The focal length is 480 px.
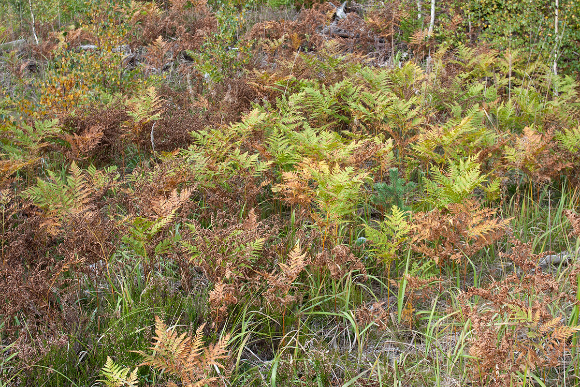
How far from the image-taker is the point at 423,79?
5.36 meters

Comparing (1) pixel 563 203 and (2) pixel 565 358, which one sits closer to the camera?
(2) pixel 565 358

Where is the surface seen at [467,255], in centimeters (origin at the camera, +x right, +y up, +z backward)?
(119, -41, -319)

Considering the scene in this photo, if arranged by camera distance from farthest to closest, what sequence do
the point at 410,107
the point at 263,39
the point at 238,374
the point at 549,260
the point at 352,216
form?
1. the point at 263,39
2. the point at 410,107
3. the point at 352,216
4. the point at 549,260
5. the point at 238,374

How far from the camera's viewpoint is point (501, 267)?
3.31m

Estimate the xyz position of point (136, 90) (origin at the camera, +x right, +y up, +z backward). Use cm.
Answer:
(-174, 116, -537)

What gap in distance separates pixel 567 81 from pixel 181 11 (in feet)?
18.9

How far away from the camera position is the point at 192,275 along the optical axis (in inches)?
119

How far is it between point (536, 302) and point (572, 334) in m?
0.44

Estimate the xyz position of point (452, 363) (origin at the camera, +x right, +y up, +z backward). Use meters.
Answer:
(0.83, -0.86, -2.42)

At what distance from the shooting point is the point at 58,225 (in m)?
3.21

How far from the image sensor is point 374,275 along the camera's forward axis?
3.26m

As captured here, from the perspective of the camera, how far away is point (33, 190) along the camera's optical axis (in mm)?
3393

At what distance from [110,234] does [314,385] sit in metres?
1.55

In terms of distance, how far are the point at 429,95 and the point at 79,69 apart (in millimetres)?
3844

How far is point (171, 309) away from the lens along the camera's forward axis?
2.70m

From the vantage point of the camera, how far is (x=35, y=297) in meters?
2.62

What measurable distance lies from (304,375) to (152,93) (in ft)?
10.1

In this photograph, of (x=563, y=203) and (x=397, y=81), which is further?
(x=397, y=81)

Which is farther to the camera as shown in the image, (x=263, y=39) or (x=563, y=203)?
(x=263, y=39)

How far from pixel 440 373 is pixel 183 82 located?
16.0 feet

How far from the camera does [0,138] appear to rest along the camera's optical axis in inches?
171

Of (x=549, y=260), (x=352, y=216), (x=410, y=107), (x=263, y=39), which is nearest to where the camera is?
(x=549, y=260)
